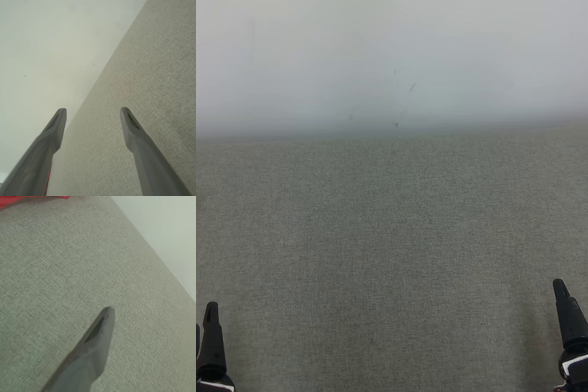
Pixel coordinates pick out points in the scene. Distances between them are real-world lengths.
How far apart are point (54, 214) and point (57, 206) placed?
0.054 ft

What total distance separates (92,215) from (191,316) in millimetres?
253

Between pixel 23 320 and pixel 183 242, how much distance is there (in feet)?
1.677

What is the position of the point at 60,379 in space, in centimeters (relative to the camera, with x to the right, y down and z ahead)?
(-1.2, 2.8, 7.3)

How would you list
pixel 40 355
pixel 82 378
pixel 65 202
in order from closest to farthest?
pixel 82 378 < pixel 40 355 < pixel 65 202

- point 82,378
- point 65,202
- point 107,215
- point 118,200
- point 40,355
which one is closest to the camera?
point 82,378

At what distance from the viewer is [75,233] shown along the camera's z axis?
0.274 m

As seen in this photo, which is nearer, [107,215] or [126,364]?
[126,364]

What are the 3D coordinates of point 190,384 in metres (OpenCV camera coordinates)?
(0.124, 0.125, 0.271)

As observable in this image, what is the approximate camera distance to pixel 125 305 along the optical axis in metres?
0.265

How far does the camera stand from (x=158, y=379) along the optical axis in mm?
237

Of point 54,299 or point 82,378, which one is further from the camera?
point 54,299

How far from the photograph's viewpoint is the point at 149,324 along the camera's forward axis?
0.277 meters

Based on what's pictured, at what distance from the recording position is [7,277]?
0.193 meters

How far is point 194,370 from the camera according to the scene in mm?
295

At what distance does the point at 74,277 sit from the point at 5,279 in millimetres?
67

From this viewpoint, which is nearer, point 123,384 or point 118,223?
point 123,384

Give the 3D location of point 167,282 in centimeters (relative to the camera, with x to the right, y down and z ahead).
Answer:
(12.9, -2.2, 39.3)

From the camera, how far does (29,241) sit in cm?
22.3

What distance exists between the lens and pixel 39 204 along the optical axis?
0.259 m

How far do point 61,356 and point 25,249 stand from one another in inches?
3.96

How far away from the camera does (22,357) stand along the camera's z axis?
170 mm

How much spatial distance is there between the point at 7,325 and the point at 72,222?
158mm
